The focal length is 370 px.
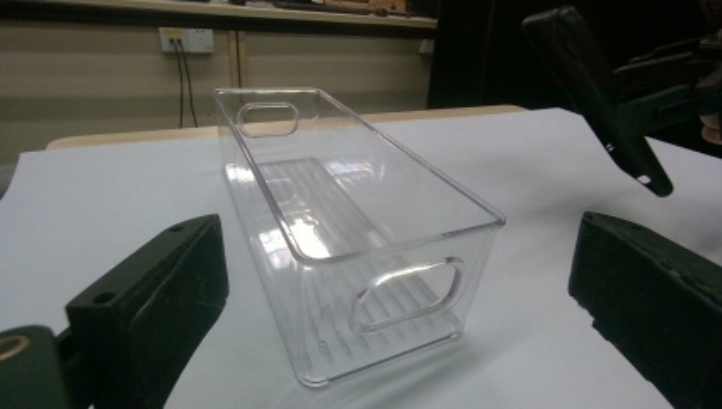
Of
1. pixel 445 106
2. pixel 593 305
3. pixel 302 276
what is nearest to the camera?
pixel 593 305

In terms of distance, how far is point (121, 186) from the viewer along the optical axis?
0.31 meters

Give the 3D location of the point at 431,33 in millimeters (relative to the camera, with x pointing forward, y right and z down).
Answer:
(1410, 268, -656)

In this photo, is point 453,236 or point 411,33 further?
point 411,33

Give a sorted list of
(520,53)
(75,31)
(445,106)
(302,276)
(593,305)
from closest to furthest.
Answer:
(593,305) < (302,276) < (75,31) < (520,53) < (445,106)

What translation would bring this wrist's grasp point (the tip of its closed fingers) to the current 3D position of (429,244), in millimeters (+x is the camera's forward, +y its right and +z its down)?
(40, 19, 9)

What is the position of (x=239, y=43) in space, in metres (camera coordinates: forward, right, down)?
(1.413, -0.471, -0.618)

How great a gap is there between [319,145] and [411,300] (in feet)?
0.67

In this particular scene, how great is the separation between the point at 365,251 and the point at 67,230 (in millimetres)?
240

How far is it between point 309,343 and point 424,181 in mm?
113

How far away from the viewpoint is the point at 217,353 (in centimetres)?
18.8

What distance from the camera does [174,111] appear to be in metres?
1.39

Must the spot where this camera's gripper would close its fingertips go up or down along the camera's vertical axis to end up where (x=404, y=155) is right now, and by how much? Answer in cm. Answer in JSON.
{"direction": "up", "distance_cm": 3.8}

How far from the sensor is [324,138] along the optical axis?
1.170 ft

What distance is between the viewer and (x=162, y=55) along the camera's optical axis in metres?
1.28

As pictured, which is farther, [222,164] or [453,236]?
[222,164]

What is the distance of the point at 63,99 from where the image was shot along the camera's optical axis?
3.925 ft

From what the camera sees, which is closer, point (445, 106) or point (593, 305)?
point (593, 305)

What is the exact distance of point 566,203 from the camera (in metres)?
0.36

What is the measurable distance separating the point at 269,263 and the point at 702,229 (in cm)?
39.4

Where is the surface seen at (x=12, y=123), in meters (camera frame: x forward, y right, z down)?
(1.159, -1.102, -0.255)

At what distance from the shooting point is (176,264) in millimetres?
69

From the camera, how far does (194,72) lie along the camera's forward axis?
1368mm

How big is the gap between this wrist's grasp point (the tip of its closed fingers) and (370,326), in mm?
70

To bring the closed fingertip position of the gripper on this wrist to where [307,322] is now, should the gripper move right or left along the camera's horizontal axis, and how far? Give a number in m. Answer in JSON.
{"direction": "left", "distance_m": 0.031}

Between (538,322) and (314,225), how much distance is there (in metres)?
0.17

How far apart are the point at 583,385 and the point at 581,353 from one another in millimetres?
22
